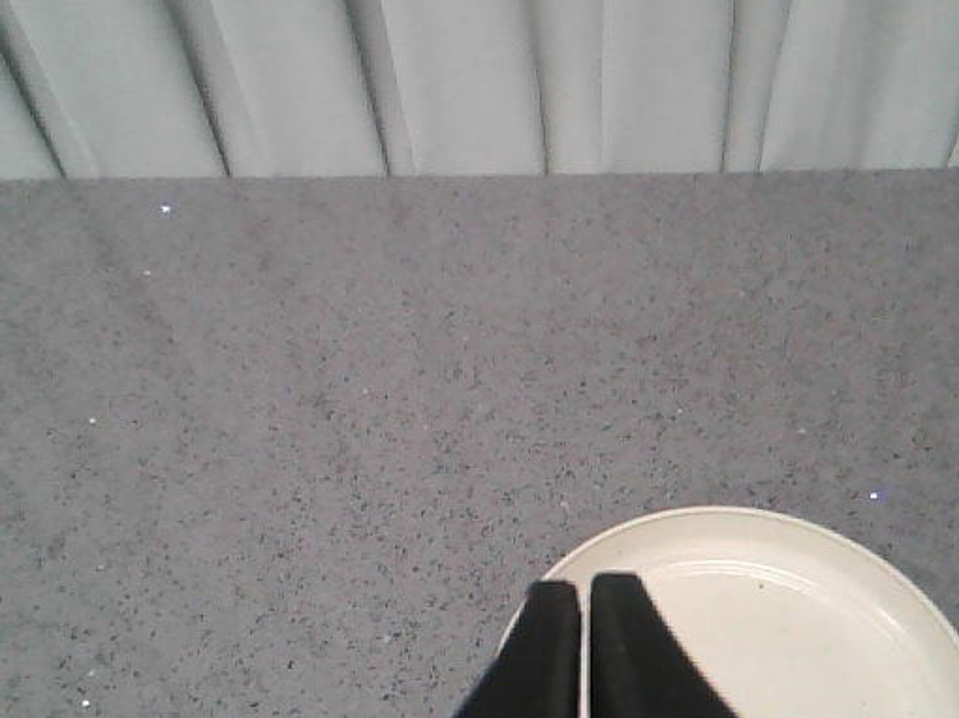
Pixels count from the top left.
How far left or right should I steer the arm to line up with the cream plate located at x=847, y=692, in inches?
right by 4.4
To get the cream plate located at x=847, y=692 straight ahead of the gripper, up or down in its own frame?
down
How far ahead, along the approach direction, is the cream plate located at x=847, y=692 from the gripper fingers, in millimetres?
210
